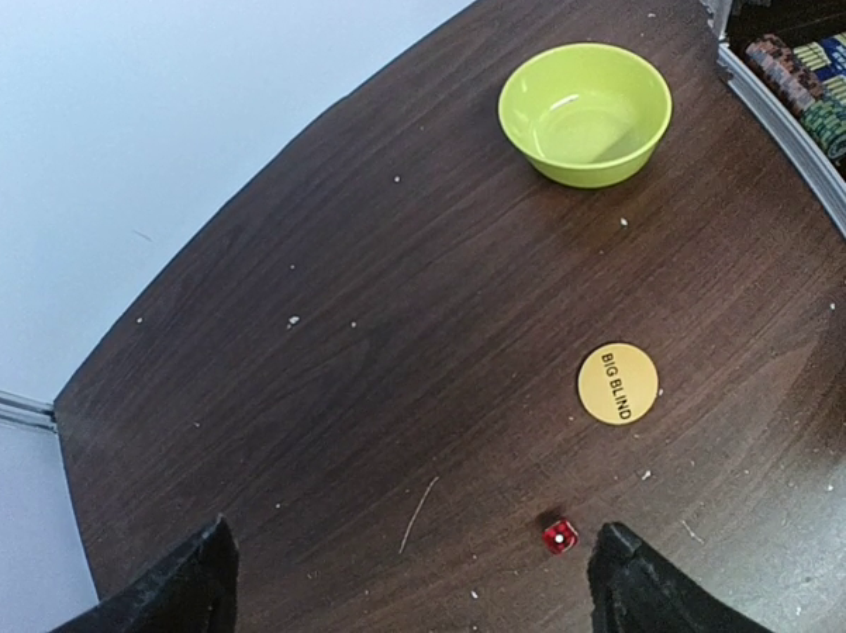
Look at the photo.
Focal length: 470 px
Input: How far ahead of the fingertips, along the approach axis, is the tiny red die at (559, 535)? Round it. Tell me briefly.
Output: 0.10 metres from the fingertips.
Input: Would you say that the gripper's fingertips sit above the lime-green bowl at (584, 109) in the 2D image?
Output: No.
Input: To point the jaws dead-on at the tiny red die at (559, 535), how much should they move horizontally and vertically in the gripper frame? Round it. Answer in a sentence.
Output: The alignment correction needed for the tiny red die at (559, 535) in the gripper's own frame is 0.08 metres to the right and 0.12 metres down.
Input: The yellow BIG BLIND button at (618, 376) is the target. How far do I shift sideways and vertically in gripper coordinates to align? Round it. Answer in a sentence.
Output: Move 0.12 metres to the right and 0.05 metres down.
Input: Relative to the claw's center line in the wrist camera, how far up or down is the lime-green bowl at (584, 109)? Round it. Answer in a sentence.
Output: Go 0.09 metres up.
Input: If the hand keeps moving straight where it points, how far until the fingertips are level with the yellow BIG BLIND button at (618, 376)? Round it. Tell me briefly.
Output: 0.16 metres more.
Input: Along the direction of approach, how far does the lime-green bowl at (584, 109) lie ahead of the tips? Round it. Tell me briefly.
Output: 0.28 metres more.
